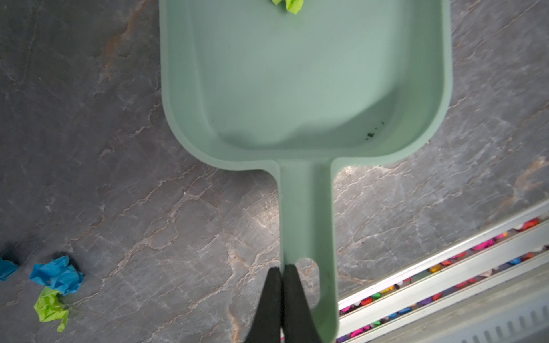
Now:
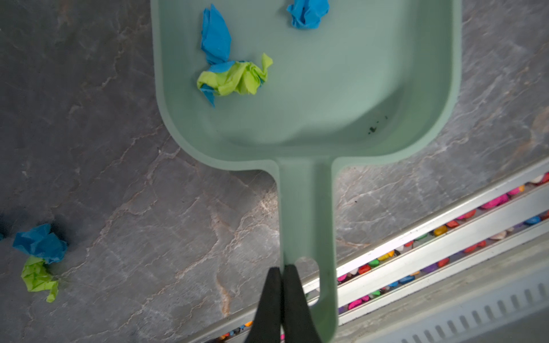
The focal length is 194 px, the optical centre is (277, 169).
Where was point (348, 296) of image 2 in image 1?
[351, 325]
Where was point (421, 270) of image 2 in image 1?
[418, 303]
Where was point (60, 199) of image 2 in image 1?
[81, 233]
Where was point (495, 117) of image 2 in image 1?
[485, 176]
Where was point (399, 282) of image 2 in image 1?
[398, 313]
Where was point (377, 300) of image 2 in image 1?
[377, 329]
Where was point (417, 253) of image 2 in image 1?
[414, 287]
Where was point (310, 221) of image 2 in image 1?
moved
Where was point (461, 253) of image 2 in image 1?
[453, 288]
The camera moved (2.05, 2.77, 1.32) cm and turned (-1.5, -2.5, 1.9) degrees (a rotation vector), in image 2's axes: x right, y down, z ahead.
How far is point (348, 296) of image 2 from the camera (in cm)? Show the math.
Match in image 1: (351, 325)
Lens distortion: small, but non-square pixels can throw off triangulation
Depth ≈ 17.7 cm
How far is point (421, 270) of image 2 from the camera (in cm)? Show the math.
Match in image 1: (418, 303)
Lens distortion: small, but non-square pixels can throw off triangulation
Depth ≈ 16.9 cm
